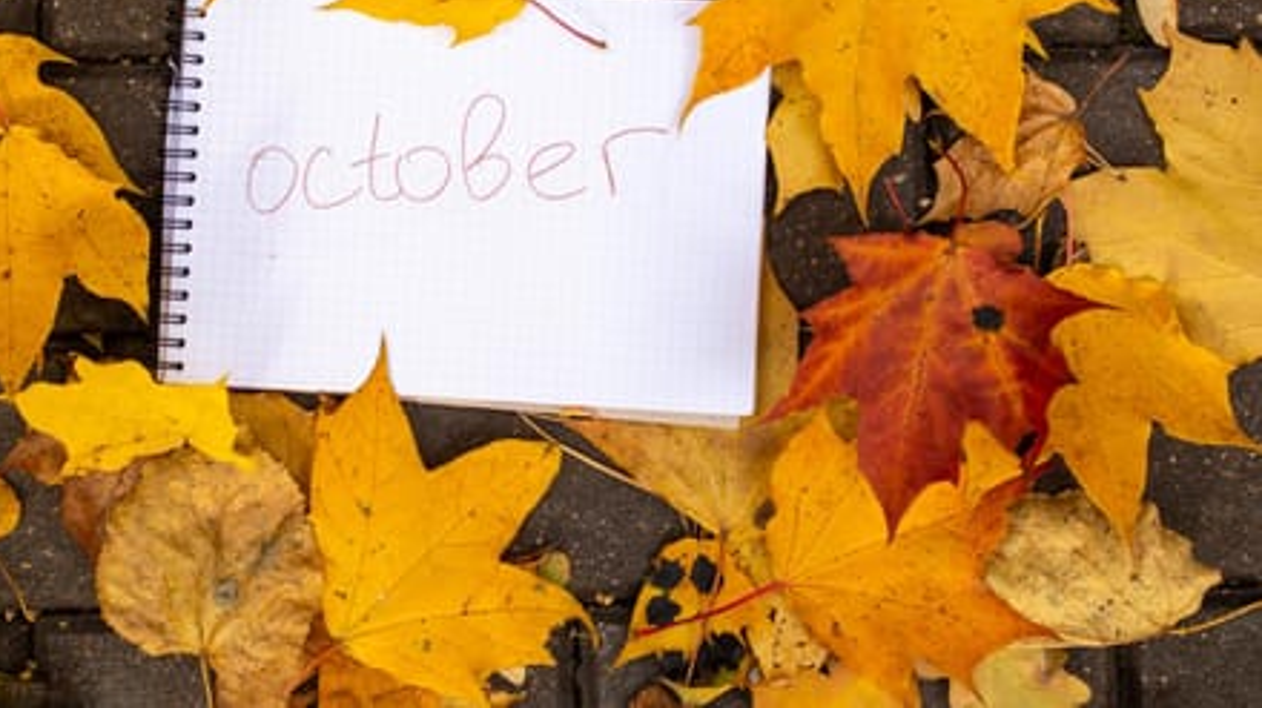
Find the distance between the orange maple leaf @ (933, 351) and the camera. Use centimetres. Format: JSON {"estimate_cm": 76.7}
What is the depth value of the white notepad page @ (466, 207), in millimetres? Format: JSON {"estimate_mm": 816}
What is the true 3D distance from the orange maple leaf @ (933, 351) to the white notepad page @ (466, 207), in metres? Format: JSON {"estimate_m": 0.174}
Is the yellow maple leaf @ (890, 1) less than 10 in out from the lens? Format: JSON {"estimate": false}
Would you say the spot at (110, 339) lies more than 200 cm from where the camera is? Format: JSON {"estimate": false}
